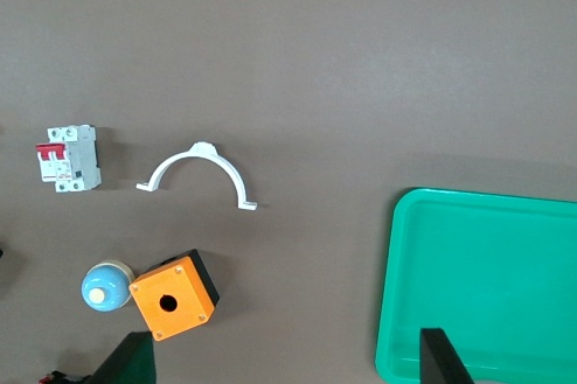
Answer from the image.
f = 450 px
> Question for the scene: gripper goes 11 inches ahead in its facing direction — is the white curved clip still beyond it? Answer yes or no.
yes
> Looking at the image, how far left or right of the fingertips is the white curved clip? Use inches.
About 4.9 inches to the left.
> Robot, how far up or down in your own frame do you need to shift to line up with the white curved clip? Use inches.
Moving 1.6 inches up aligns it.
